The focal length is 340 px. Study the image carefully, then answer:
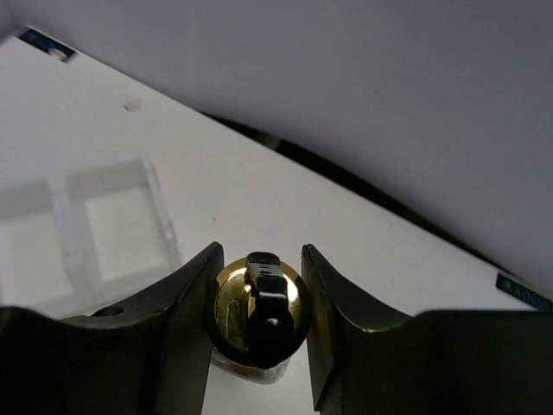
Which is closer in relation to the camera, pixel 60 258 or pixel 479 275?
pixel 60 258

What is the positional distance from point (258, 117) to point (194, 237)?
0.819 ft

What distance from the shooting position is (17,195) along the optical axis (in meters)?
0.45

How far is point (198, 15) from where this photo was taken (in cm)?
48.7

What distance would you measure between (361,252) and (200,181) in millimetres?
294

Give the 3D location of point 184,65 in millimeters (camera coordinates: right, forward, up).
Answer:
(-159, 577, 253)

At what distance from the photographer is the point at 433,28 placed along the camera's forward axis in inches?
14.50

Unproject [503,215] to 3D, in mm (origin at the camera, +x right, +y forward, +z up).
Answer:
(359, 531, -5)

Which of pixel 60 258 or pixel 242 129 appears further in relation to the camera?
pixel 242 129

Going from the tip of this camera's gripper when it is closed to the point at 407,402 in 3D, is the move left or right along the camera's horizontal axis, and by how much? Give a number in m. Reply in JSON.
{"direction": "right", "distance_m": 0.022}

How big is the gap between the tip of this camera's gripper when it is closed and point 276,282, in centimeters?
4.3

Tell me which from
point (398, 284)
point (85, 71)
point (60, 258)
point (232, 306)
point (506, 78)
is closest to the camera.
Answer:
point (232, 306)

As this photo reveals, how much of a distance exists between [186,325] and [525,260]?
0.68 m

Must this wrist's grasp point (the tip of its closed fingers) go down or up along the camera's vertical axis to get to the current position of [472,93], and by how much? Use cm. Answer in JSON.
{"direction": "up", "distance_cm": 16.0}

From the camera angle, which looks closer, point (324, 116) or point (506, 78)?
point (506, 78)

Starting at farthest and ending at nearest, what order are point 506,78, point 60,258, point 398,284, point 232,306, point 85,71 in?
1. point 85,71
2. point 398,284
3. point 60,258
4. point 506,78
5. point 232,306

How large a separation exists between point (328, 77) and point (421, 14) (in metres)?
0.15

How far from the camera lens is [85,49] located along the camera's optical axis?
2.081 ft

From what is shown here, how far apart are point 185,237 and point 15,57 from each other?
46.3 cm

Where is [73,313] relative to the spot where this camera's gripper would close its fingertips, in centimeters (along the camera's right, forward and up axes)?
(-25.3, 27.8, -11.2)

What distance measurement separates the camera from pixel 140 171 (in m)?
0.50

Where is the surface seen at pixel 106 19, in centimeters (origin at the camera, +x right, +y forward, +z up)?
(-28.3, 55.6, 32.1)

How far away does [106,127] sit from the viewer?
1.888 ft

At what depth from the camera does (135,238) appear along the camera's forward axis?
505mm

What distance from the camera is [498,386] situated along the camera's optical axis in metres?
0.03

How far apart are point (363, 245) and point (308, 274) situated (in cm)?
47.5

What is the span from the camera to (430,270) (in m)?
0.57
